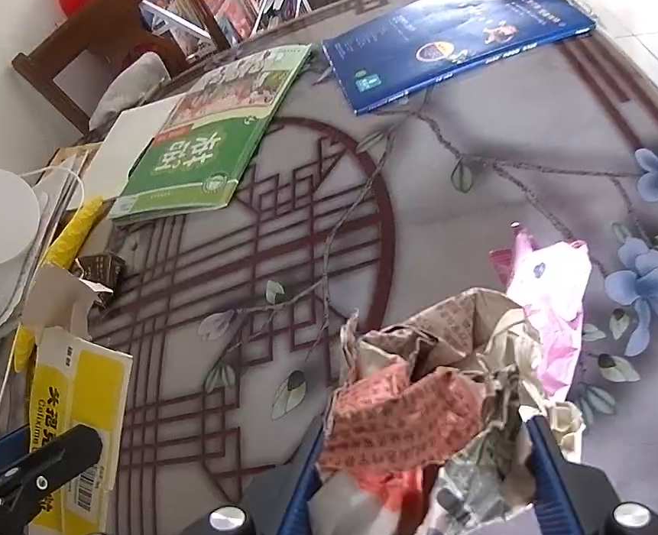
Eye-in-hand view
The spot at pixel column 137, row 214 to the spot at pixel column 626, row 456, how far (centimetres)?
48.1
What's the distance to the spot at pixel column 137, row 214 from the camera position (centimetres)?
47.6
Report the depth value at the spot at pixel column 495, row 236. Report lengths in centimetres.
28.5
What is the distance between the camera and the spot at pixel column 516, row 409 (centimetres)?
10.3
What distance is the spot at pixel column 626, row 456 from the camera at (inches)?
7.1
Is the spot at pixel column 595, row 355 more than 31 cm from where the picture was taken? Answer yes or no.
No.
